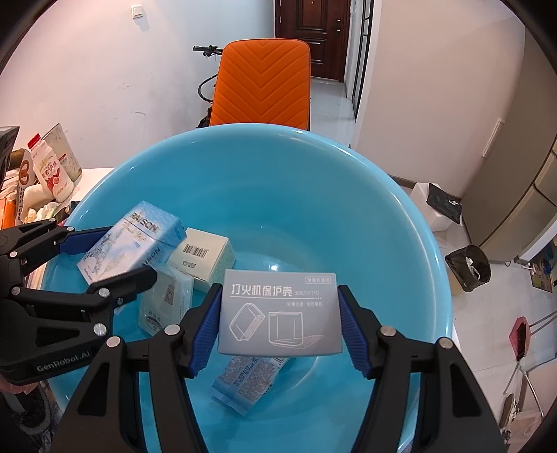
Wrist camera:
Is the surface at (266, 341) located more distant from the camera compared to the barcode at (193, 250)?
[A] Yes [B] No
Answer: B
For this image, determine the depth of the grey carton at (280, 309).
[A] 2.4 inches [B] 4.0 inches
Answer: B
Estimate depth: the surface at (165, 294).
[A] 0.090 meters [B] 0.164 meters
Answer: B
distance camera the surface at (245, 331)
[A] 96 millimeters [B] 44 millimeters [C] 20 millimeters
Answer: A
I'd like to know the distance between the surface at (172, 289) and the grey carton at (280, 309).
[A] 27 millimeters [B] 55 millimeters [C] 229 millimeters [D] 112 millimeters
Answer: D
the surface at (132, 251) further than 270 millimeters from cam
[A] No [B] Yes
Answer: A
